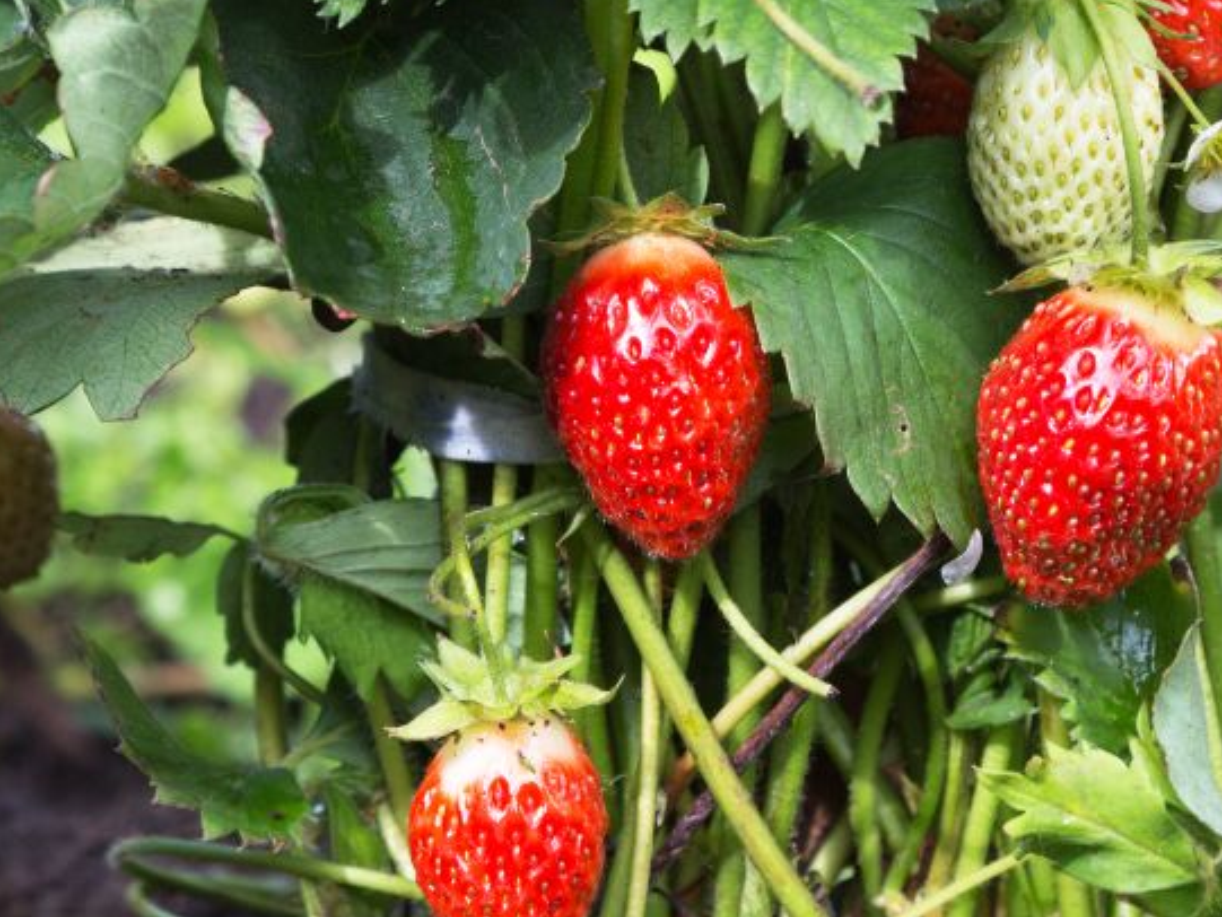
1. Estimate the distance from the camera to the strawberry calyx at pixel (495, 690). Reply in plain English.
The camera sees the strawberry calyx at pixel (495, 690) at a depth of 51.4 centimetres.
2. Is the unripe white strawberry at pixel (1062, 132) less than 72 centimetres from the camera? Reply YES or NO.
YES
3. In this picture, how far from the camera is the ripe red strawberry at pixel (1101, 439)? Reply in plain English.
In camera coordinates, the ripe red strawberry at pixel (1101, 439) has a depth of 48.9 centimetres.
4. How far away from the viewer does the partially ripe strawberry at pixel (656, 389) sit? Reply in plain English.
Seen from the camera, the partially ripe strawberry at pixel (656, 389) lies at a depth of 49.3 centimetres.
